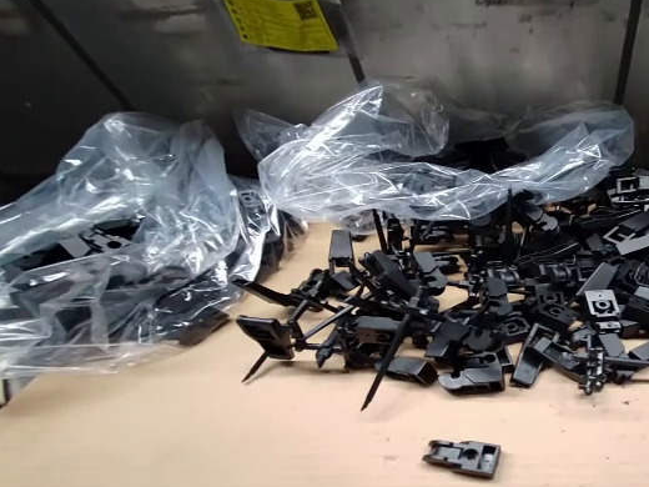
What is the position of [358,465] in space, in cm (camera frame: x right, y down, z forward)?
(0.9, 15.6, 20.4)

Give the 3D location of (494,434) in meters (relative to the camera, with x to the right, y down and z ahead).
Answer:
(0.081, 0.137, 0.185)

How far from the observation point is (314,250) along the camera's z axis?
42.3 centimetres

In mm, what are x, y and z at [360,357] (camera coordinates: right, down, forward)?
(17, 97, 266)

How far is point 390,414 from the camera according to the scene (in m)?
0.226

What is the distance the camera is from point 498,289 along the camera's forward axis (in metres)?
0.221

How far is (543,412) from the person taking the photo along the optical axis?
0.185 meters

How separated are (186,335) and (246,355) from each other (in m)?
0.049

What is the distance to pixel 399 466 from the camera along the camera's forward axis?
19.3 cm

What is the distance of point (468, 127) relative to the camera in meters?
0.439

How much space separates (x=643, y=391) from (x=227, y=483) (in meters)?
0.241

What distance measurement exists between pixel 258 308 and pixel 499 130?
33.2 centimetres

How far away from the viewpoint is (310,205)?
1.069 ft

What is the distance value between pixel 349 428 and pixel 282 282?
0.192 m

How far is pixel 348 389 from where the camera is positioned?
25.6 cm

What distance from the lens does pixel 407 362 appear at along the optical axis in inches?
9.30
